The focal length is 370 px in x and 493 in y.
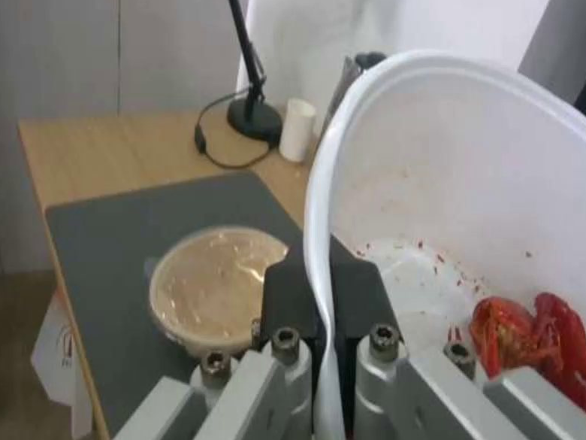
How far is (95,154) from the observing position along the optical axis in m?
0.712

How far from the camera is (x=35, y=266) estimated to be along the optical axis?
1.442 meters

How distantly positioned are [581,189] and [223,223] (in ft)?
1.835

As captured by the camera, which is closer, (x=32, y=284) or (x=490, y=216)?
(x=490, y=216)

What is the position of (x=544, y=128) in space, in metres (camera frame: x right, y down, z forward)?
(0.131, -0.036, 0.192)

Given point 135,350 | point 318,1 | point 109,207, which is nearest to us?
point 135,350

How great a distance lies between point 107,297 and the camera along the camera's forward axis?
0.499 m

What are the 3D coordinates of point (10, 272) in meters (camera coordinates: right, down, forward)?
(-1.133, 0.159, 1.429)

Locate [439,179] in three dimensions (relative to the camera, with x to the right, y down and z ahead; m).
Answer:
(0.082, -0.017, 0.206)

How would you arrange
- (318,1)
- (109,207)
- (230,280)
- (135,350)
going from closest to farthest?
1. (135,350)
2. (230,280)
3. (109,207)
4. (318,1)

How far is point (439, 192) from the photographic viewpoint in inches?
8.25

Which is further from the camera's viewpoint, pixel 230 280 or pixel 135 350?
pixel 230 280

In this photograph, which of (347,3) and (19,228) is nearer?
(347,3)

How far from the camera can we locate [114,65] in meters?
1.189

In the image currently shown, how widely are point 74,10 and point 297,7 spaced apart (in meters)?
0.670

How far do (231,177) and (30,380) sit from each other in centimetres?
107.4

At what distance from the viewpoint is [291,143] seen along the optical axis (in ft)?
2.892

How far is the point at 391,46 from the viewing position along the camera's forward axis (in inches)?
33.54

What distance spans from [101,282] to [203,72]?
0.925 m

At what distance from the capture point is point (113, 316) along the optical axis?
48.3cm

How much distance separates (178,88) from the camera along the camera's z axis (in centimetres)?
130.0

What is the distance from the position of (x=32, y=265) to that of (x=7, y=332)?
204 millimetres

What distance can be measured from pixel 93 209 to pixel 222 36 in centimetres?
82.7
